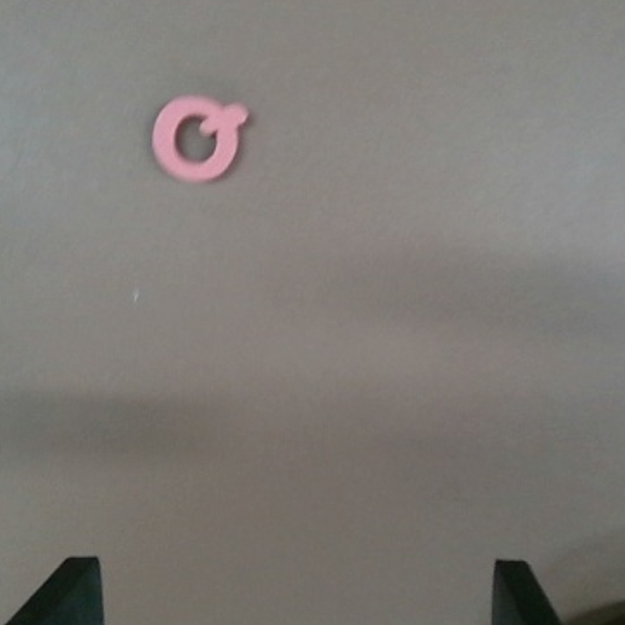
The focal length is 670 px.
What's the distance to the pink letter near (223, 121) from the camera position? Give it in cm.
Answer: 26.5 centimeters
Is the pink letter near (223, 121) more than 1 centimeter in width? Answer yes or no.
Answer: yes
